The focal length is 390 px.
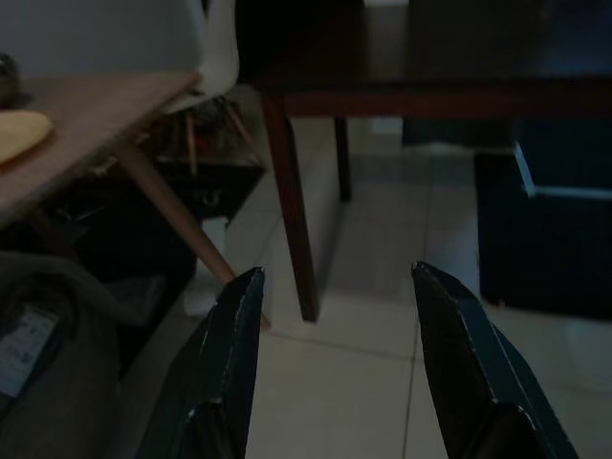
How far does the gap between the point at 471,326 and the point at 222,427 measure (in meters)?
0.052

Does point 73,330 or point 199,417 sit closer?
point 199,417

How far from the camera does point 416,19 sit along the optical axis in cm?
90.0

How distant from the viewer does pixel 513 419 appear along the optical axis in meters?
0.066

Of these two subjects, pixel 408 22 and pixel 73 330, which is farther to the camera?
pixel 408 22

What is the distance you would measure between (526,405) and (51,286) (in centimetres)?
87.0

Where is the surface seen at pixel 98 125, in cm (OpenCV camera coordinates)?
(-30.8, -14.9, 56.9)

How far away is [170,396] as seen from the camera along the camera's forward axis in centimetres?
7.1

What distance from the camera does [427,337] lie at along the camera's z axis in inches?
4.05

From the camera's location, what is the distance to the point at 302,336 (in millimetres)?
1039

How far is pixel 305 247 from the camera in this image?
0.910 m

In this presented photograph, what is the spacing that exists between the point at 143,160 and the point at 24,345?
0.355 meters

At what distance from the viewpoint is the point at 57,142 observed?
0.535 metres

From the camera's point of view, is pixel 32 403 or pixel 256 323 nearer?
pixel 256 323

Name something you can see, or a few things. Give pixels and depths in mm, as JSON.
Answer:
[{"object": "light wooden table", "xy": [76, 133], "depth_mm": 554}]

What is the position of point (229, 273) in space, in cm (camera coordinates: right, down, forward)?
(-18.7, 10.5, 91.7)

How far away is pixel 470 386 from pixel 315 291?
95.0cm

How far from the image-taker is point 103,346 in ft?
2.691
